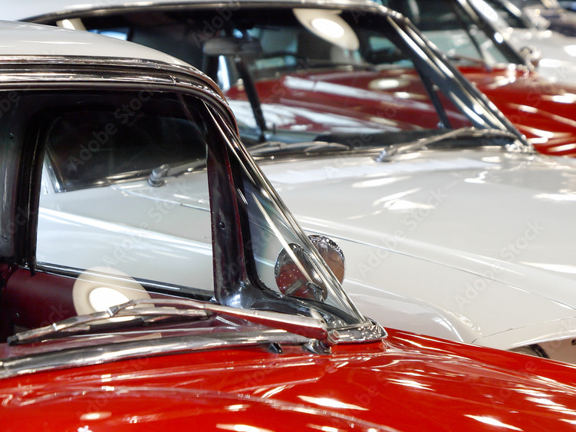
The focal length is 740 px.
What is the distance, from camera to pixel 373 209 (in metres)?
2.46

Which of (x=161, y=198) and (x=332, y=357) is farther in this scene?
(x=161, y=198)

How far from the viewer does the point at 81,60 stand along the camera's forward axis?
4.57ft

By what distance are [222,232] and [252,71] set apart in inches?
68.2

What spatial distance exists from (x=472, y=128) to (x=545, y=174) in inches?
18.4

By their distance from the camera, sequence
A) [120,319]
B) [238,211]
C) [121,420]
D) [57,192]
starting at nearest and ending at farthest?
[121,420] → [120,319] → [238,211] → [57,192]

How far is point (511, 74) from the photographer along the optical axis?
195 inches

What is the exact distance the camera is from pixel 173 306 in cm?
137

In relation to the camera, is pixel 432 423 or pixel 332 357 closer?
pixel 432 423

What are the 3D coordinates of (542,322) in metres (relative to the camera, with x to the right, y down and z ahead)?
(0.69, 0.29, 1.99)

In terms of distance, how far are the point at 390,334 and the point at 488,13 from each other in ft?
15.6

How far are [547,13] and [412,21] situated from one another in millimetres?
2033

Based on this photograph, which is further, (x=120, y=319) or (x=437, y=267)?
(x=437, y=267)

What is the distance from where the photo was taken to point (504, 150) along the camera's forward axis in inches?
127

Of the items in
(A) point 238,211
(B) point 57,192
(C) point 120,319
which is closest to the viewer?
(C) point 120,319

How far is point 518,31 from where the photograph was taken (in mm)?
5981

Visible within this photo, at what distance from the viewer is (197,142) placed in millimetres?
1683

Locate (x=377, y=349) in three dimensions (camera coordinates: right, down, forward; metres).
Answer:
(0.19, 0.28, 1.54)

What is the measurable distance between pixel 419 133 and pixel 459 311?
131 cm

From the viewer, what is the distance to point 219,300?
163 centimetres

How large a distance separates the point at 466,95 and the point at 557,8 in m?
4.53

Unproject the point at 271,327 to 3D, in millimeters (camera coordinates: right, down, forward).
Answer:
(-33, 217, 1441)

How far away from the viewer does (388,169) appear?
2.84m
